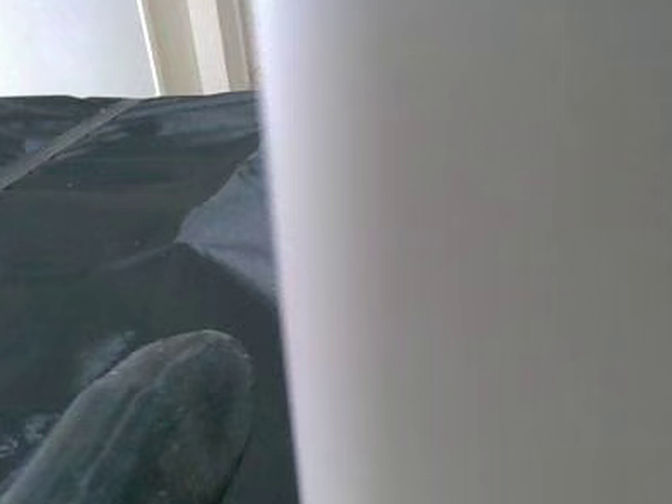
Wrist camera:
> Which one is more distant from the lens: the point at (370, 52) or the point at (221, 446)?
The point at (221, 446).
> Between the point at (370, 52) and the point at (221, 446), what's the distance?
~2.0 inches.
> I want to know how far the point at (404, 45) is from the camera.
~2.1 inches.
> What's the range from the camera to the point at (122, 433)?
~2.7 inches.
> how far away is the point at (505, 5) from the camera in this shot
~1.9 inches.
> In the actual world, the point at (404, 45) is how far from the point at (122, 433)?
~1.7 inches.
> Kindly provide the distance between the point at (358, 101) and the point at (505, 5).
~0.5 inches.
